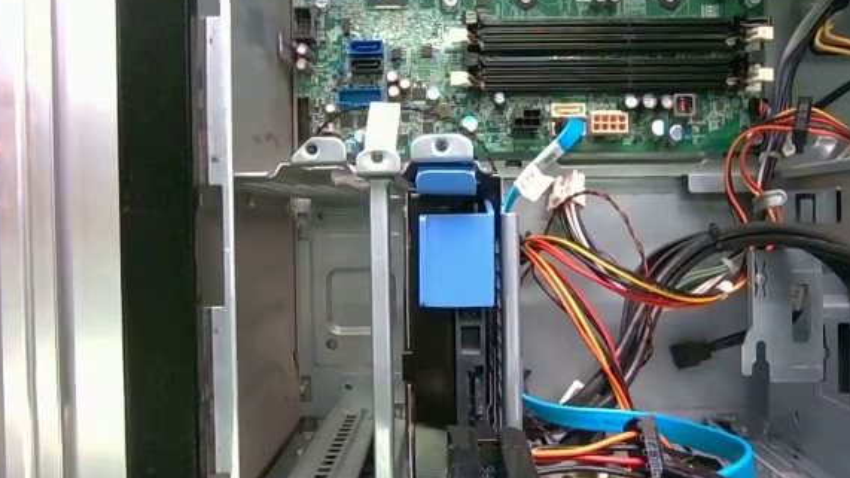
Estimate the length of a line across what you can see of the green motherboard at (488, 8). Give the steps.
Physical span ≈ 24.2 cm
Endpoints: (296, 8), (762, 8)
Apparent span = 762 - 296 = 466 px
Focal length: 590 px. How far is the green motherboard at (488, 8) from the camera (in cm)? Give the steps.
Depth = focal length * physical span / apparent span = 590 * 24.2 / 466 = 30.6 cm
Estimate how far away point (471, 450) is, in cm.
14.7
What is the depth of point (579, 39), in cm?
30.1
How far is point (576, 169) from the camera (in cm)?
31.7
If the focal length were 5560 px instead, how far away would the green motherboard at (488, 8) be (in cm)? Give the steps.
Depth = focal length * physical span / apparent span = 5560 * 24.2 / 466 = 288.7 cm
